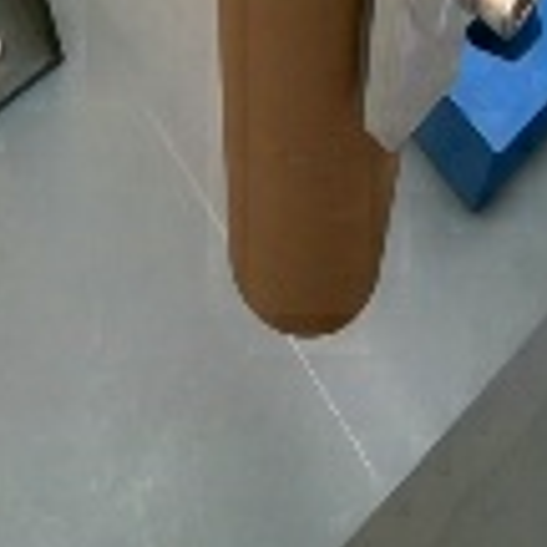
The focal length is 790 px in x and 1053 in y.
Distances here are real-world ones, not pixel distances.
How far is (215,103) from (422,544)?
20.6 cm

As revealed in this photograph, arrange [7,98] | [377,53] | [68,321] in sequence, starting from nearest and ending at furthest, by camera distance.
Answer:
[377,53] < [68,321] < [7,98]

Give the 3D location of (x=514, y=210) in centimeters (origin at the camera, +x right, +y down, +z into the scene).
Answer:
(12.8, -2.6, 42.0)

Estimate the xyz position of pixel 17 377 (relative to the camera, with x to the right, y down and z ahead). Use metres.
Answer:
(-0.124, 0.037, 0.390)

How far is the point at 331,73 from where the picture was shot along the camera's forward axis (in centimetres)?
13.3

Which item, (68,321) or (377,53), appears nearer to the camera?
(377,53)

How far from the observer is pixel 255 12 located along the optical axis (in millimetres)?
127

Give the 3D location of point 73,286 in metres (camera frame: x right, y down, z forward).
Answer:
(-0.102, 0.004, 0.404)

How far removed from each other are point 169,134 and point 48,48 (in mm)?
79

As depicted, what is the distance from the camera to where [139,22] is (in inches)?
17.78

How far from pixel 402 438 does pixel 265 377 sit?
2.71 inches

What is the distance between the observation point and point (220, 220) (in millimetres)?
416

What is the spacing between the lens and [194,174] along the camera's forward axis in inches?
16.67

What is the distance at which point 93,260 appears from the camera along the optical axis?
408 millimetres

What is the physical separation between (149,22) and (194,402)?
0.17 m

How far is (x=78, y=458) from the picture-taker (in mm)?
380

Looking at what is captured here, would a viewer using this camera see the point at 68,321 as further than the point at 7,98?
No

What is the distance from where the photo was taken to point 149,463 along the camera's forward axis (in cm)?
38.0

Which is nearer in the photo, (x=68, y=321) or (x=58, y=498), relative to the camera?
(x=58, y=498)

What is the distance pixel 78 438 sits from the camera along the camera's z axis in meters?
0.38

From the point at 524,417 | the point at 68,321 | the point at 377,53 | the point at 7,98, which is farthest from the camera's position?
the point at 7,98

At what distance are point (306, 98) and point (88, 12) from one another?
0.35 meters
